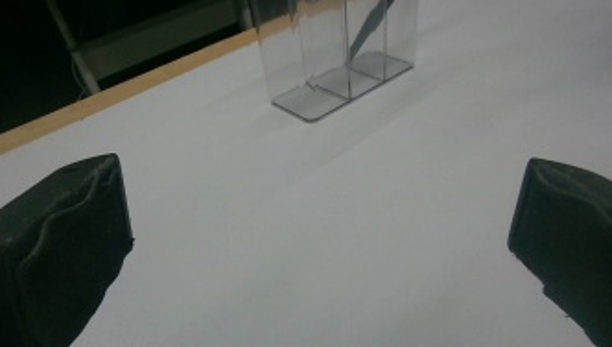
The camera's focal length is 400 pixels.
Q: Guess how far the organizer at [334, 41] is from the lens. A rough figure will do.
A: From the lens, the organizer at [334, 41] is about 30 cm away.
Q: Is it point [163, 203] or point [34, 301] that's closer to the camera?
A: The nearer to the camera, of point [163, 203] and point [34, 301], is point [34, 301].
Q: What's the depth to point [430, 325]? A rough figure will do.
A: The distance from the camera to point [430, 325] is 18 cm.
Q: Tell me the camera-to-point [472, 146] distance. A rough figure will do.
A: The estimated depth of point [472, 146] from the camera is 27 cm.
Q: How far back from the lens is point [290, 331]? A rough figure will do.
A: Seen from the camera, point [290, 331] lies at a depth of 18 cm.
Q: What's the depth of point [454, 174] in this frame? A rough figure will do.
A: The distance between the lens and point [454, 174] is 25 cm.
